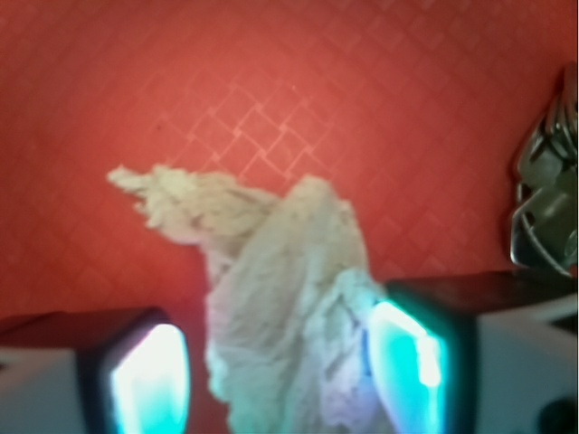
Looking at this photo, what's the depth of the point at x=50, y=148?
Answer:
About 7.2 cm from the camera.
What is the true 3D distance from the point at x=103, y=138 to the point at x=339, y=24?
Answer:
Best guess: 6.8 cm.
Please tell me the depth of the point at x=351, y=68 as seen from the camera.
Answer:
Maybe 7.6 cm.
